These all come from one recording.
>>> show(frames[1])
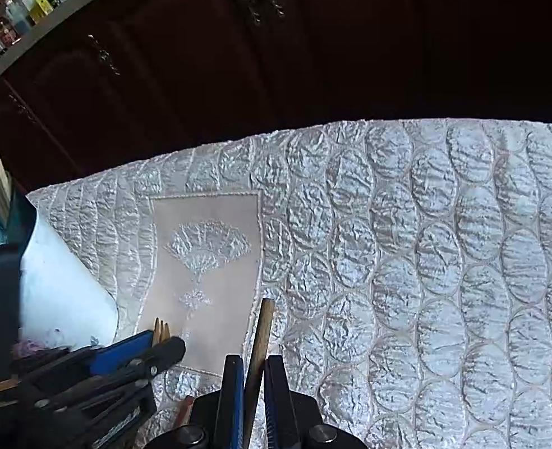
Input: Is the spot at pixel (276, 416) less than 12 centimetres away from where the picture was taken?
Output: Yes
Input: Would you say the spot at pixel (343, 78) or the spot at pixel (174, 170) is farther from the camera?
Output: spot at pixel (343, 78)
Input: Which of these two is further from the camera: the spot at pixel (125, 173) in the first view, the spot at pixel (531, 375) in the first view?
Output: spot at pixel (125, 173) in the first view
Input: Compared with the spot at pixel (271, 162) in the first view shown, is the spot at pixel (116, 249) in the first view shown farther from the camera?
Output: Yes
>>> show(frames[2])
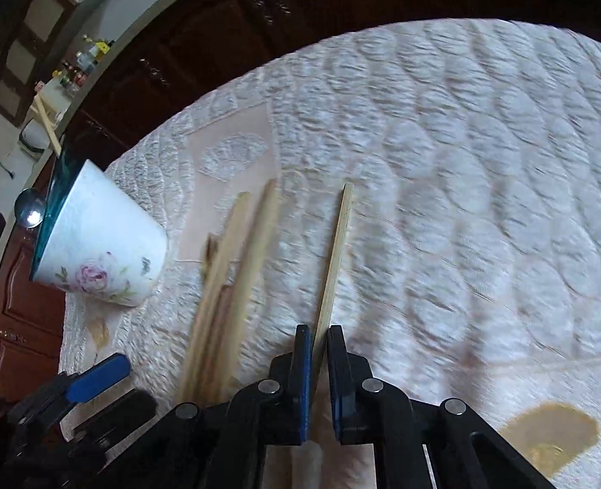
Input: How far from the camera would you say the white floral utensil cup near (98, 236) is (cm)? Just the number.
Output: 16.0
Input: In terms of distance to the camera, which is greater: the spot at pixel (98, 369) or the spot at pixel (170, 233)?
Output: spot at pixel (170, 233)
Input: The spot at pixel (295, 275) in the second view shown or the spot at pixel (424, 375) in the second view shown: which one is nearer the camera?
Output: spot at pixel (424, 375) in the second view shown
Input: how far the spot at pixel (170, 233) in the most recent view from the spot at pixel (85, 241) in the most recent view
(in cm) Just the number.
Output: 9.0
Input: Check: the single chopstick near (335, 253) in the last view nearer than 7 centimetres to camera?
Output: No
